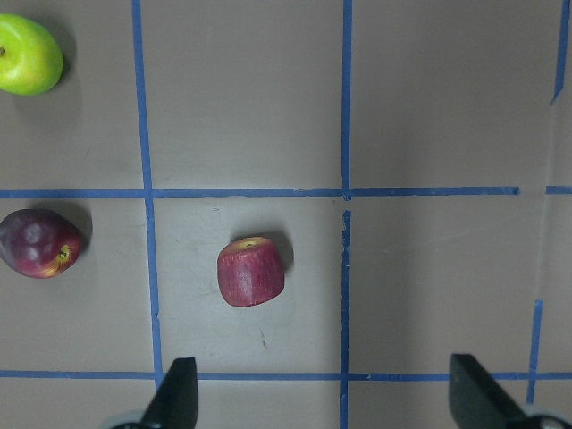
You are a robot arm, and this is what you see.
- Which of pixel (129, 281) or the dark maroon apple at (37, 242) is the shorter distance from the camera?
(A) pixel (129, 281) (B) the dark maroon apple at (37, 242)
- B
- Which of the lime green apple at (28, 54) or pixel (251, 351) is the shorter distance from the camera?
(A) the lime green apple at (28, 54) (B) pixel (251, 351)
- A
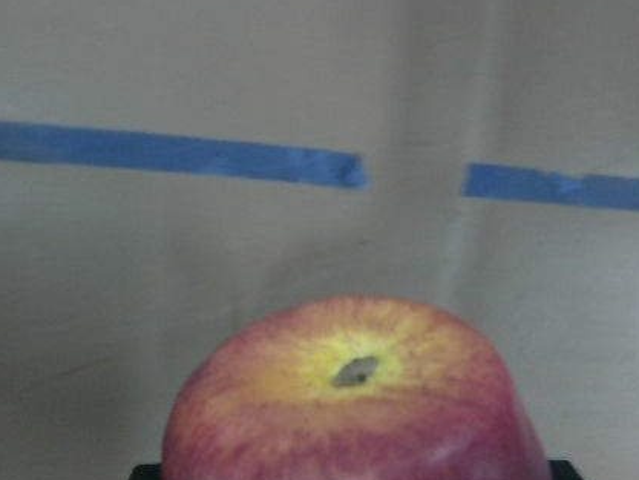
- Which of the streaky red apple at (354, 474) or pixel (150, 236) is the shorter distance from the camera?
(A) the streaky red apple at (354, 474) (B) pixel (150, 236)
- A
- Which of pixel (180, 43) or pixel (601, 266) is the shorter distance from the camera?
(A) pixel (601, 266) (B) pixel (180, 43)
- B
